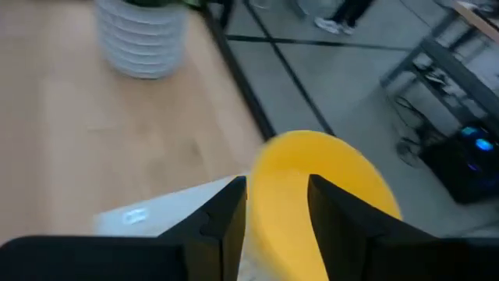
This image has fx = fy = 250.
Right now, the yellow bowl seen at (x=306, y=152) is 8.2 cm from the gripper tips.
